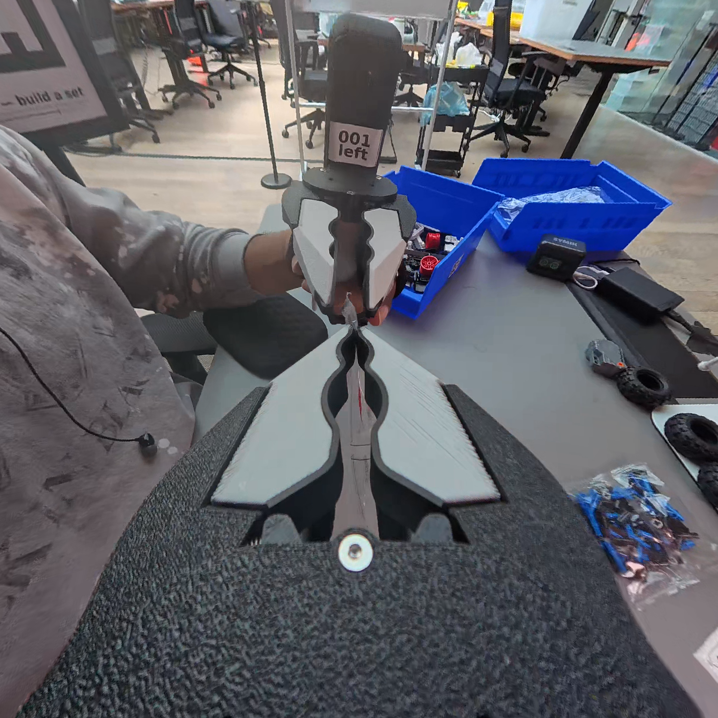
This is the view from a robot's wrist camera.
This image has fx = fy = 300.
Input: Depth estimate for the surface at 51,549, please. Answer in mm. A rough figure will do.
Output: It's roughly 210 mm from the lens.
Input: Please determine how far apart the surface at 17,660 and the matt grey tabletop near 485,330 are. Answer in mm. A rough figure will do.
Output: About 542 mm.
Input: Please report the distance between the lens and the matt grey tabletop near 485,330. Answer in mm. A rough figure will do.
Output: 462 mm or so.
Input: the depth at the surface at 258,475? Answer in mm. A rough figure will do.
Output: Estimated at 69 mm.
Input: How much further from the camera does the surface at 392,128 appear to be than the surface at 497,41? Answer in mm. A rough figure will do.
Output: Estimated 865 mm.
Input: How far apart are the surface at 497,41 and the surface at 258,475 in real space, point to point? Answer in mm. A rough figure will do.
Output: Approximately 3845 mm.
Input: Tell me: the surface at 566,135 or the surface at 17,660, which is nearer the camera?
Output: Going with the surface at 17,660.
